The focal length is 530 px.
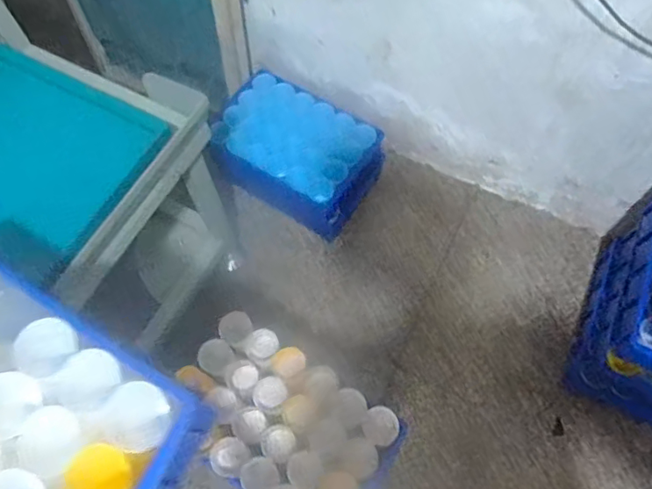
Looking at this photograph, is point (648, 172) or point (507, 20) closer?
point (507, 20)

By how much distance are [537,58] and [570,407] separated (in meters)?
0.771

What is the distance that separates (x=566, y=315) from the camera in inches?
51.75

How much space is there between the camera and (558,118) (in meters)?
1.190

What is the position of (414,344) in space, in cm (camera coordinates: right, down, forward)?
(21.6, 24.4, 130.7)

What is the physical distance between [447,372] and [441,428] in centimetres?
12.9

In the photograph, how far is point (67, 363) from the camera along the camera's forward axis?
1.721 feet

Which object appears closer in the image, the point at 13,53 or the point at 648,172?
the point at 13,53

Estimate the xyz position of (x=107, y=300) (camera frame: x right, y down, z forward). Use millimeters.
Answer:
(-477, 123, 1153)

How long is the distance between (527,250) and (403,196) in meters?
0.347

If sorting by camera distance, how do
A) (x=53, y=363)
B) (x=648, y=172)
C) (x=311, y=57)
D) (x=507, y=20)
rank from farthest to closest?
1. (x=311, y=57)
2. (x=648, y=172)
3. (x=507, y=20)
4. (x=53, y=363)

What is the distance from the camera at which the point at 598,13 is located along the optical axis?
35.60 inches

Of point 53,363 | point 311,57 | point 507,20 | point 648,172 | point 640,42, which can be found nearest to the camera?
point 53,363

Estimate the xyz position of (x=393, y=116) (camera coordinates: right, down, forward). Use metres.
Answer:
(0.174, -0.332, 1.386)

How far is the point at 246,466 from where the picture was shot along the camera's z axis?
35.87 inches

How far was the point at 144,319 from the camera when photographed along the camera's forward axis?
122.4 centimetres

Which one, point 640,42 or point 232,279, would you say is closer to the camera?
point 640,42

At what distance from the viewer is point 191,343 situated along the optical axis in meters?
1.321

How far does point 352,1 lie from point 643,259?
2.661ft

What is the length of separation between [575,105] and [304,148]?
61.0cm

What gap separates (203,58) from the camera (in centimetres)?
137.8

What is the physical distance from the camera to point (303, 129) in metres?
1.328

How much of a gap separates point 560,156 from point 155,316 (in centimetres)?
103.2
